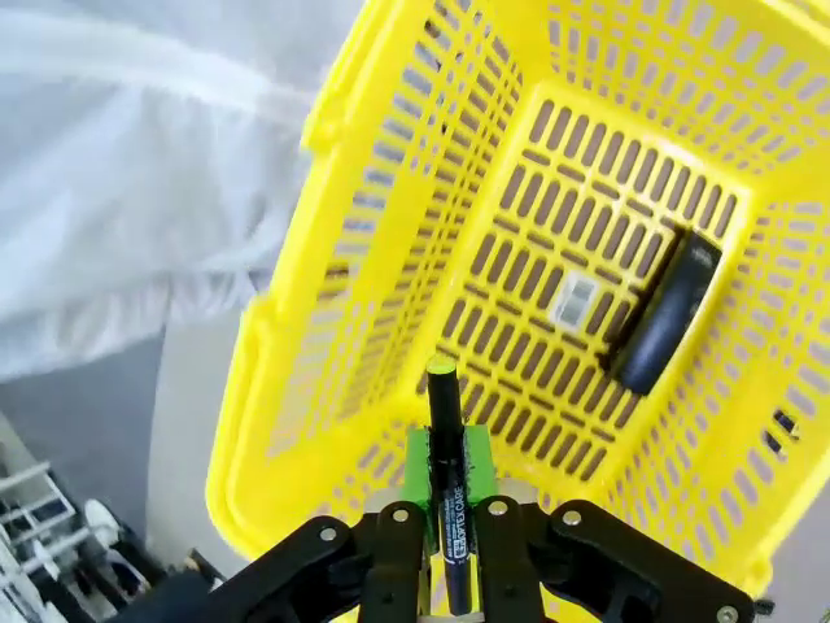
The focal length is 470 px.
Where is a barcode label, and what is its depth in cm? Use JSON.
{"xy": [575, 299], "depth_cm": 32.7}
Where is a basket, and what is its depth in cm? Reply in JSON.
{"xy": [514, 152], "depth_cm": 32.3}
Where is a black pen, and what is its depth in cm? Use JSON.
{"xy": [445, 401], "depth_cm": 13.9}
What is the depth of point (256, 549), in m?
0.226
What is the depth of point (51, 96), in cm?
19.1
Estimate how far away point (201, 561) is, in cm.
191.4
